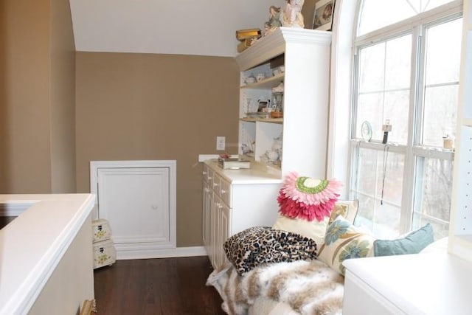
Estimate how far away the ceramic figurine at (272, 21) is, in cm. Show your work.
Edges: (273, 5), (264, 34)
Real span ≈ 22.5 cm
Span in the image = √((273 − 264)² + (34 − 5)²) = 30 px
Focal length ≈ 430 px
Distance from the camera = focal length × real span ÷ span in the image = 430 × 22.5 ÷ 30 = 322.5 cm
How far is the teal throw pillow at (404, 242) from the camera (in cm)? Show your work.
Edges: (373, 253), (433, 234)
Real span ≈ 26.9 cm
Span in the image = √((433 − 373)² + (253 − 234)²) = 63 px
Distance from the camera = focal length × real span ÷ span in the image = 430 × 26.9 ÷ 63 = 183.6 cm
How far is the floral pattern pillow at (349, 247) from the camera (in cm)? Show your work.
Edges: (328, 226), (373, 255)
Real span ≈ 26.9 cm
Span in the image = √((373 − 328)² + (255 − 226)²) = 54 px
Distance from the camera = focal length × real span ÷ span in the image = 430 × 26.9 ÷ 54 = 214.2 cm
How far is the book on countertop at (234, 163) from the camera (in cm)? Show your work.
Edges: (219, 163), (250, 163)
Real span ≈ 24.9 cm
Span in the image = 250 − 219 = 31 px
Distance from the camera = focal length × real span ÷ span in the image = 430 × 24.9 ÷ 31 = 345.4 cm
